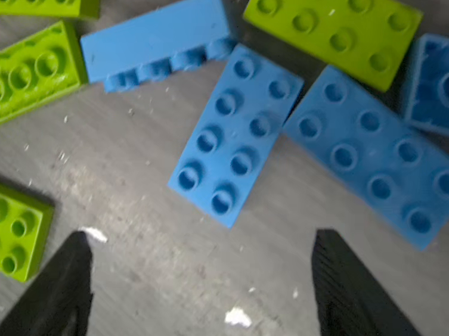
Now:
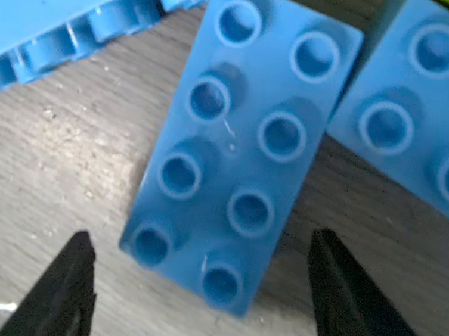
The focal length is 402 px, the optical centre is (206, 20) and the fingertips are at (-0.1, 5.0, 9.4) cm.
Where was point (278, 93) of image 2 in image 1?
[259, 106]
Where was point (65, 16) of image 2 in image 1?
[159, 56]
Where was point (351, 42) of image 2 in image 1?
[297, 84]
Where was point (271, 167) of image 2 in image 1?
[252, 143]
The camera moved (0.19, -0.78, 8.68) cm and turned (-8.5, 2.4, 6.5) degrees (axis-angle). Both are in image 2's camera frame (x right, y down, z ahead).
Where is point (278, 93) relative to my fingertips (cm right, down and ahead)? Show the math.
Same point in image 1: (259, 106)
Lens distortion: small, but non-square pixels can throw off triangulation
Depth ≈ 8.3 cm
Right of the camera = (x - centre x) * depth / focal length = (278 - 206) * 8.3 / 402 = 1.5 cm
Down from the camera = (y - centre y) * depth / focal length = (93 - 20) * 8.3 / 402 = 1.5 cm
Offset = (right, down, depth) - fingertips = (1.5, 1.5, 8.3) - (-0.1, 5.0, 9.4) = (1.6, -3.5, -1.1) cm
Between the fingers? no
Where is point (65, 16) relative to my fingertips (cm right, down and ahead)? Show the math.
Same point in image 1: (159, 56)
Lens distortion: small
With the camera's turn undone = (159, 56) rotated by (8.5, -2.4, -6.5) degrees = (143, 2)
Shift in x = 143 - 65 = 78 px
Pixels from centre = 143 - 206 = -63 px
Depth = (focal length * move right - pixels from centre * move ahead) / shift = (402 * 0.19 - (-63) * 8.68) / 78 = (76.38 - (-546.84)) / 78 = 623.22 / 78 = 8.0 cm
Right of the camera = (x - centre x) * depth / focal length = (65 - 206) * 8.0 / 402 = -2.8 cm
Down from the camera = (y - centre y) * depth / focal length = (16 - 20) * 8.0 / 402 = -0.1 cm
Offset = (right, down, depth) - fingertips = (-2.8, -0.1, 8.0) - (-0.1, 5.0, 9.4) = (-2.7, -5.1, -1.4) cm
Between the fingers? no
